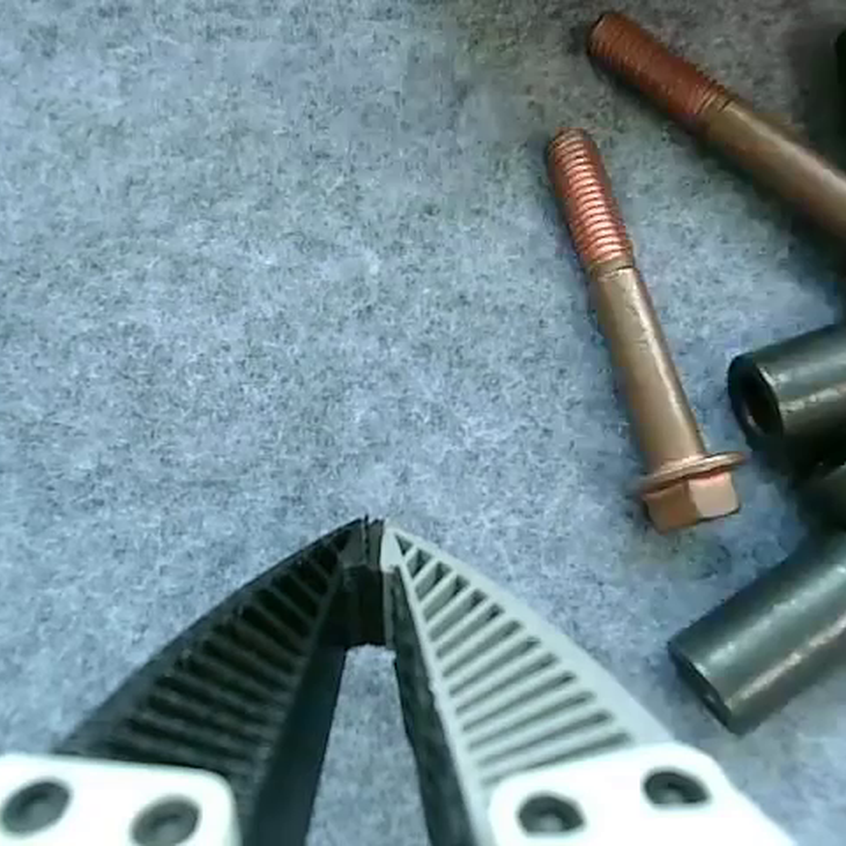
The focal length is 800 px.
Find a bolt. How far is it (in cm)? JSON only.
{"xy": [640, 351], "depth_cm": 12.8}
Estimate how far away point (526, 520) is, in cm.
13.3
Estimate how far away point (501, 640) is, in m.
0.096
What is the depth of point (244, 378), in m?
0.137
